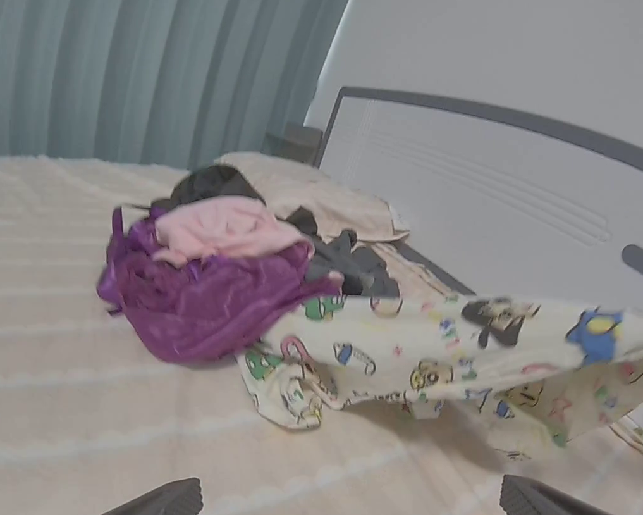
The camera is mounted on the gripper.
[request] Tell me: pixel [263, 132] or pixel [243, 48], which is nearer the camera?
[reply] pixel [243, 48]
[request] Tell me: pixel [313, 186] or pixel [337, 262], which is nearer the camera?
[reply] pixel [337, 262]
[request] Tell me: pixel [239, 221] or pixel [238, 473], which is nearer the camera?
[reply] pixel [238, 473]
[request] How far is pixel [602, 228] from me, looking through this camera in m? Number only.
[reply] 0.487
